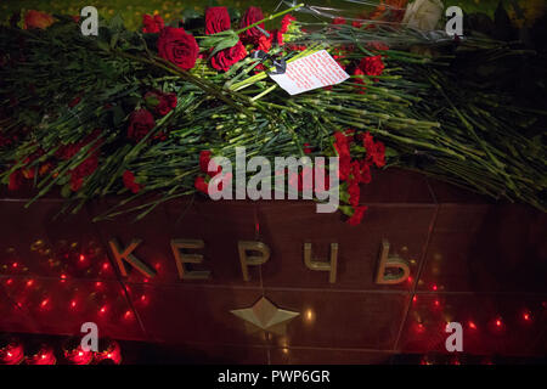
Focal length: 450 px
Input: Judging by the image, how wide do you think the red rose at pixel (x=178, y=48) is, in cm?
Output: Best guess: 6.8 centimetres.
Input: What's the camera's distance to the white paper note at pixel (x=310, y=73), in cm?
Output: 67.1 centimetres.
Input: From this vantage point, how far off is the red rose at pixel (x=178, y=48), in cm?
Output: The depth is 63.4 centimetres.
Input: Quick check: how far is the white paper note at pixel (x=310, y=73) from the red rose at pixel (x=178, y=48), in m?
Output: 0.194 metres or so.
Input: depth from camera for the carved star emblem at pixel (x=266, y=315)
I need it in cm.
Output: 77.4 centimetres from the camera.
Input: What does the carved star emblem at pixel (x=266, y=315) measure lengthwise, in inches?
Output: About 4.6 inches.
